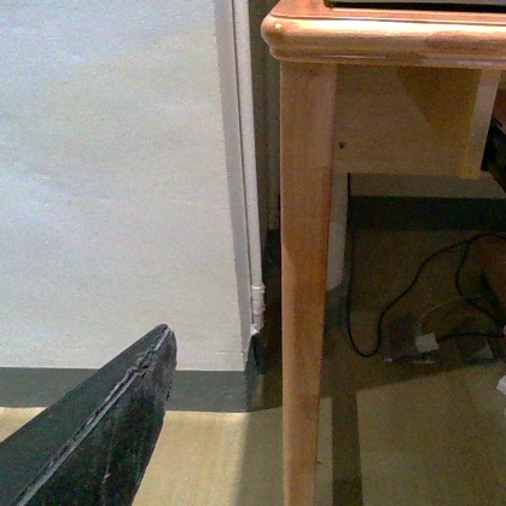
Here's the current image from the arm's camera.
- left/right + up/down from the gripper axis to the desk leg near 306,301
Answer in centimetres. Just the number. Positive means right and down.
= [-2.4, 18.9]
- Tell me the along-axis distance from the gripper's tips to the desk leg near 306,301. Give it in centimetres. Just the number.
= 27.1
